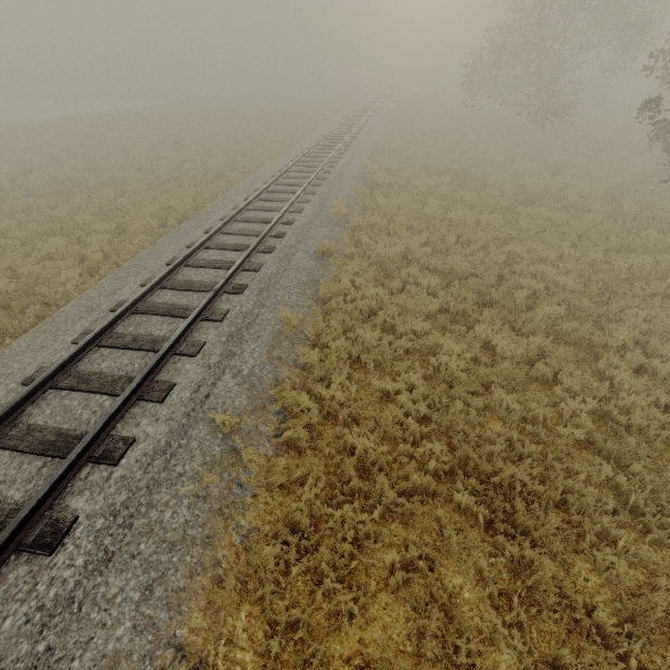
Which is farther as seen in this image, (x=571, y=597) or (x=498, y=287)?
(x=498, y=287)

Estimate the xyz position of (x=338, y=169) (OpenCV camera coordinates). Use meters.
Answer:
(0.17, -8.03, 17.10)

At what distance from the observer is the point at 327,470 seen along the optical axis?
17.4 feet

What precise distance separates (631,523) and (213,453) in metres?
5.74

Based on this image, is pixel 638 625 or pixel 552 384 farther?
pixel 552 384

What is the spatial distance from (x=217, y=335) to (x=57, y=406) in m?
2.66

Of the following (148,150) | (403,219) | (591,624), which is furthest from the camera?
(148,150)

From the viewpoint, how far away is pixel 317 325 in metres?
7.63

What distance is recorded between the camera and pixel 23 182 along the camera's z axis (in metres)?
16.7

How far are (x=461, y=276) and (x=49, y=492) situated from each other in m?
9.36

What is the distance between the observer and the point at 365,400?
6.38 meters

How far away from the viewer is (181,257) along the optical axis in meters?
9.05

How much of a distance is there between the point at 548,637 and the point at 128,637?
14.1 ft

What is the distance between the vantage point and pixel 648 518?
443cm

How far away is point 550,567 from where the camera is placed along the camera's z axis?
364cm

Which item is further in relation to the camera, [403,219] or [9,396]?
[403,219]

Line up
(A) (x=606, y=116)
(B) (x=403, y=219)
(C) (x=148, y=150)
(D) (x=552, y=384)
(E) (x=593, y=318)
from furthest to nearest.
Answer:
(A) (x=606, y=116) > (C) (x=148, y=150) > (B) (x=403, y=219) > (E) (x=593, y=318) > (D) (x=552, y=384)

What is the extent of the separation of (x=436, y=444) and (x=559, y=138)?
27.8 m

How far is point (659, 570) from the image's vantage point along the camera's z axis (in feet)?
13.5

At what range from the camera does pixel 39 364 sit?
6.28m

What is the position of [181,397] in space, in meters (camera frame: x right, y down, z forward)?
(-2.43, 1.00, 5.64)

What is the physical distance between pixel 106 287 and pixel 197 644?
785 cm

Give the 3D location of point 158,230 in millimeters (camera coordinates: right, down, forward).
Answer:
(-6054, -3595, 12189)
